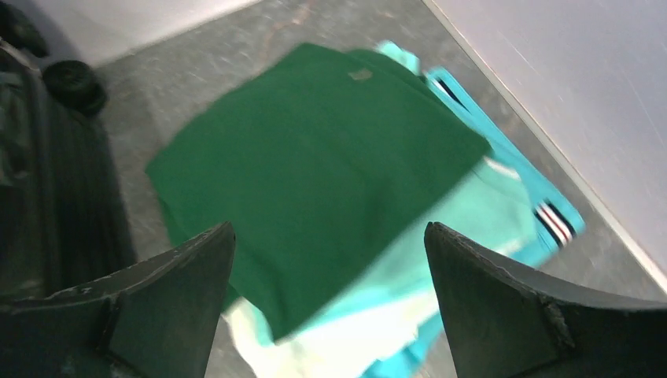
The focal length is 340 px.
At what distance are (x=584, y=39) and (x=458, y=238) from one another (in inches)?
10.88

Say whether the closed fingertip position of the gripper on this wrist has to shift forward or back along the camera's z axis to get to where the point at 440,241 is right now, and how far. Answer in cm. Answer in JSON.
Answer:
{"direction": "back", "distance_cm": 2.0}

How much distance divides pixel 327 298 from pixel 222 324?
0.119 meters

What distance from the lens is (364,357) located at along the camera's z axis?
0.247 metres

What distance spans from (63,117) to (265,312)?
266mm

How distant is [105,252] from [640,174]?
0.471 meters

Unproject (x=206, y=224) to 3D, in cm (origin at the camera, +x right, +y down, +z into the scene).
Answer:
(-9.7, 2.7, 26.2)

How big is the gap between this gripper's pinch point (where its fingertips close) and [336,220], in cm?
10.5

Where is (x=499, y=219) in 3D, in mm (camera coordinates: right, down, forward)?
(119, 21, 242)

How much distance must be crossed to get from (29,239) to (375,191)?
1.105 ft

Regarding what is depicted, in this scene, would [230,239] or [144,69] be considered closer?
[230,239]

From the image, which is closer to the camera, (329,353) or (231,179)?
(329,353)

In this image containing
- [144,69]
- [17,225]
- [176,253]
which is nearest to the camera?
[176,253]

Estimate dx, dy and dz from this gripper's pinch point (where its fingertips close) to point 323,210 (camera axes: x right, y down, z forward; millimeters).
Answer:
(-5, -1, 108)

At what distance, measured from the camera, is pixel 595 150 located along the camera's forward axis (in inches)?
12.57

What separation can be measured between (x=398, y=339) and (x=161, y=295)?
0.205 m

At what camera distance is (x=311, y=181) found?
265mm

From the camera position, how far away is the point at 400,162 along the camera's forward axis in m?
0.262

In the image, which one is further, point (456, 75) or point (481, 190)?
point (456, 75)

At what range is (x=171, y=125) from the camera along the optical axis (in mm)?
393

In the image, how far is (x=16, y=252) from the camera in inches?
12.64

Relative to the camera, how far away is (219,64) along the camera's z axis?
422mm

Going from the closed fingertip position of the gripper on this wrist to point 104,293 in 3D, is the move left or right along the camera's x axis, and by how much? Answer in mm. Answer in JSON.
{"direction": "left", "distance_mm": 48}

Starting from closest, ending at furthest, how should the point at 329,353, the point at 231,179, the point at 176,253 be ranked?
1. the point at 176,253
2. the point at 329,353
3. the point at 231,179

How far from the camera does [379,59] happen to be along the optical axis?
306mm

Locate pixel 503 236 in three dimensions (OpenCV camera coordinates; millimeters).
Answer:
(121, 32, 237)

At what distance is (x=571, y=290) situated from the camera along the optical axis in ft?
0.246
